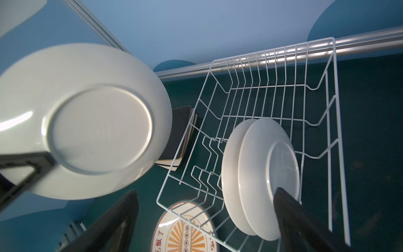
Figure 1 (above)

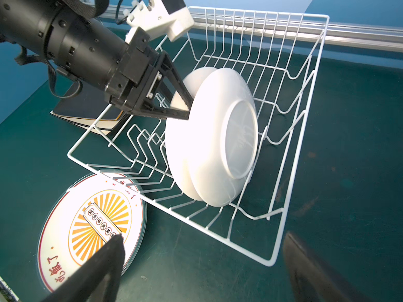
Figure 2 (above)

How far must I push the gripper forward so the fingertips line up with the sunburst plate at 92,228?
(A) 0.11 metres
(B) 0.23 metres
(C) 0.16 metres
(C)
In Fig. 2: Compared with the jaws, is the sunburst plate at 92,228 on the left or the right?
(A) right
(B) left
(B)
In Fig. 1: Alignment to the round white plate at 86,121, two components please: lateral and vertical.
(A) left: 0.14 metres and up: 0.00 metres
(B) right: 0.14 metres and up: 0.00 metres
(A)
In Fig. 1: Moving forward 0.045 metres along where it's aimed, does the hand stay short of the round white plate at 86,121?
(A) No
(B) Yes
(B)
